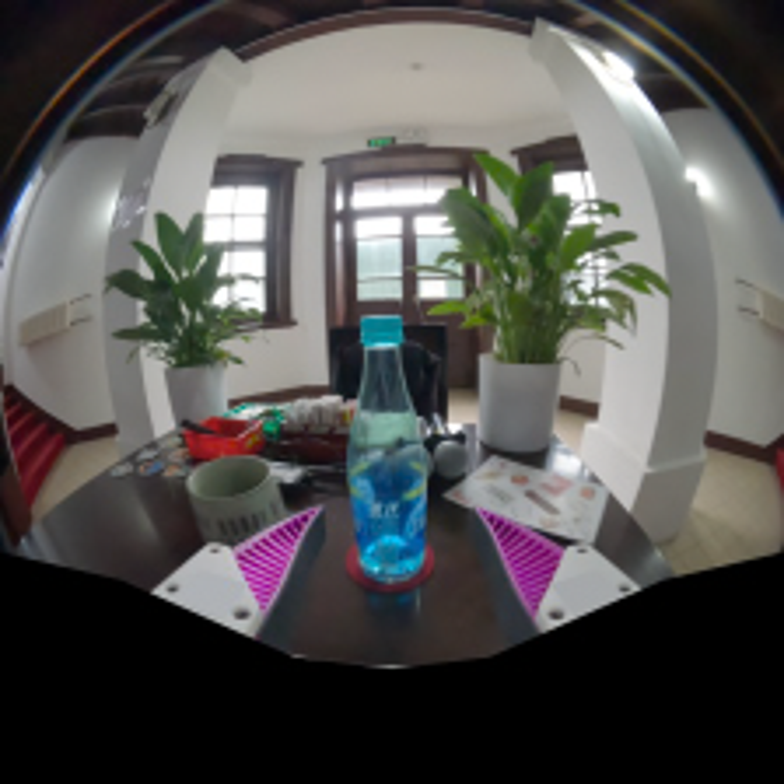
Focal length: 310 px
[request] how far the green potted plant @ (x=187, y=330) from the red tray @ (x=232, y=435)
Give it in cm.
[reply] About 27.0 centimetres apart.
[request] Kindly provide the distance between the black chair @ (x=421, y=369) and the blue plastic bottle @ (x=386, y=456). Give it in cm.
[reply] Somewhere around 76.6 centimetres.
